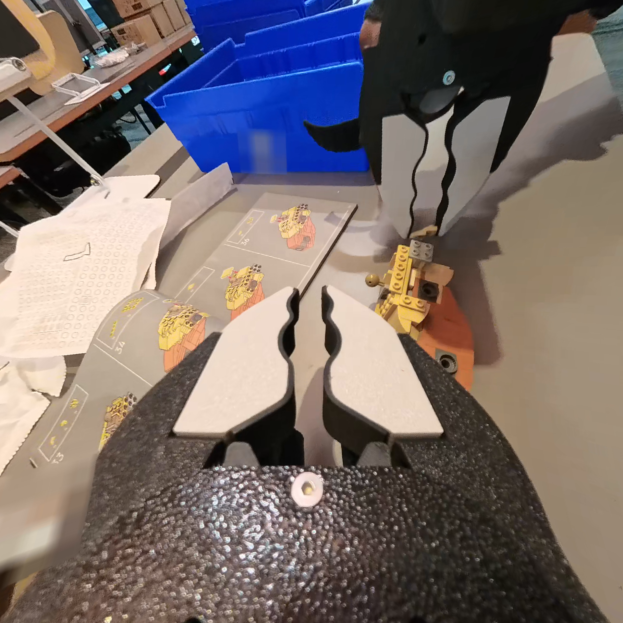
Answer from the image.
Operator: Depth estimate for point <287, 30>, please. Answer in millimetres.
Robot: Somewhere near 379 mm.
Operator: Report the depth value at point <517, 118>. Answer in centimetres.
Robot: I'd estimate 14.7 cm.
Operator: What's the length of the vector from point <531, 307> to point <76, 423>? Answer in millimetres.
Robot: ~346 mm
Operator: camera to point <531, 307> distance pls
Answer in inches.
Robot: Roughly 7.1 in from the viewpoint.
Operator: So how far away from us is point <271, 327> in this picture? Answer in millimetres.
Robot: Maybe 97 mm.
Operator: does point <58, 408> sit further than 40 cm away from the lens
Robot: No
